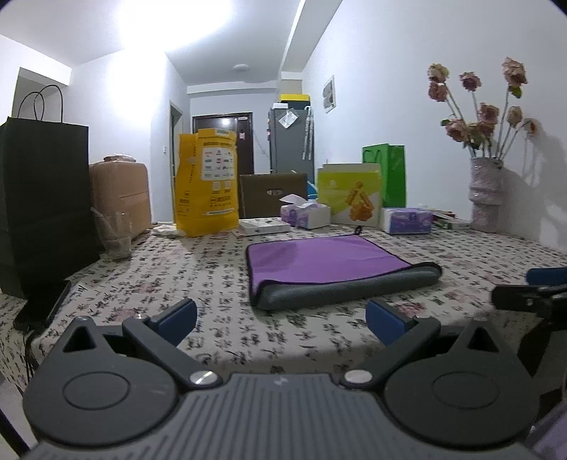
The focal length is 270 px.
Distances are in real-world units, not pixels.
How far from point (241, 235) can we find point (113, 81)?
315.3 cm

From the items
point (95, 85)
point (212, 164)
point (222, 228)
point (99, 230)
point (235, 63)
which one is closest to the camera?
point (99, 230)

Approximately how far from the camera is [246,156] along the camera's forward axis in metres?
4.918

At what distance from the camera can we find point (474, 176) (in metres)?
0.666

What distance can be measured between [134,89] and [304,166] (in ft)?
7.871

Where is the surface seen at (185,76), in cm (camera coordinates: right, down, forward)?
(-164.0, -271.8, 369.8)

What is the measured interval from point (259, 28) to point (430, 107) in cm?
257.2

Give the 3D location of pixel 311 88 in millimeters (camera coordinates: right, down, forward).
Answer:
(387, -1967, 3126)

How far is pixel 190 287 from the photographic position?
0.391 m

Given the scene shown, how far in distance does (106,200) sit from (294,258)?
1.564 feet

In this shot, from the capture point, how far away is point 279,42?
2.852 meters

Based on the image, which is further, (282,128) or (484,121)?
(282,128)

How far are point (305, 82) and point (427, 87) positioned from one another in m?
2.911

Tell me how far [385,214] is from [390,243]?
13.8 centimetres

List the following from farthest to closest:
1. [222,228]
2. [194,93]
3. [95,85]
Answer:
[194,93]
[95,85]
[222,228]

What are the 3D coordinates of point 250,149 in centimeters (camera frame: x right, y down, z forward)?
(-60.7, -165.7, 490.1)

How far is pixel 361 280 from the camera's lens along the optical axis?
0.352 m

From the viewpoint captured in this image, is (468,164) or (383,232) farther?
(468,164)

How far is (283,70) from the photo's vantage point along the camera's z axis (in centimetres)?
360.5

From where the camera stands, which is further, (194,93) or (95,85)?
(194,93)

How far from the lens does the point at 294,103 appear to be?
10.786 ft

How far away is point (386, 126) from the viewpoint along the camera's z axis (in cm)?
146.5

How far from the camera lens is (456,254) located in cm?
48.8
